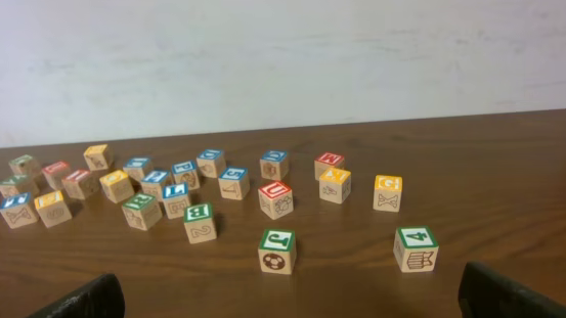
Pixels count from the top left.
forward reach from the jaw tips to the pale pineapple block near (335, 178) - 0.294 meters
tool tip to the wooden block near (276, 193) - 0.290 meters
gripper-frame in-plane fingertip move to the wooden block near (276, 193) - left by 0.009 meters, down by 0.105 meters
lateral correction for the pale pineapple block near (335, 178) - right
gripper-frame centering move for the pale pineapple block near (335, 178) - right by 0.060 meters, down by 0.096 meters
